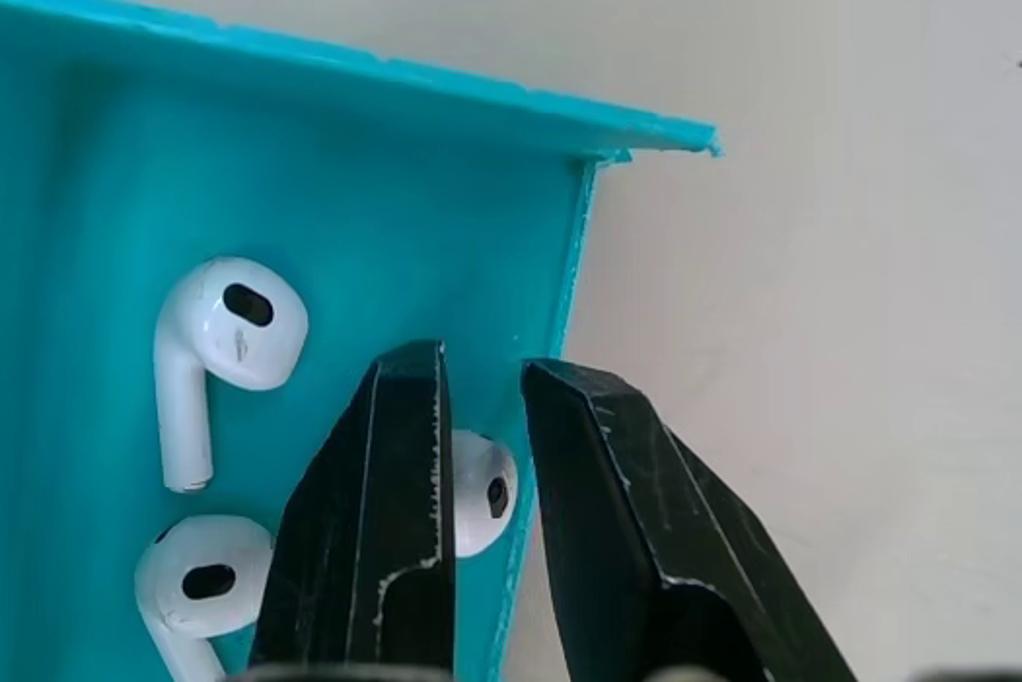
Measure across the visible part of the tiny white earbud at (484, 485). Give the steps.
True size ≈ 1.4 cm
Endpoints: (484, 436), (486, 545)
Apparent size = √((486 − 484)² + (545 − 436)²) = 109 px
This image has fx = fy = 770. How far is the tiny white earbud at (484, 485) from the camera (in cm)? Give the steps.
Depth = focal length × true size ÷ apparent size = 770 × 1.4 ÷ 109 = 9.9 cm
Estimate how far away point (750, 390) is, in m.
0.12
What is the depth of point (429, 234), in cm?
10.3
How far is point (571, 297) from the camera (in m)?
0.11
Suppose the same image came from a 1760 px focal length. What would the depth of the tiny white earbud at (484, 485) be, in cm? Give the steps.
Depth = focal length × true size ÷ apparent size = 1760 × 1.4 ÷ 109 = 22.6 cm
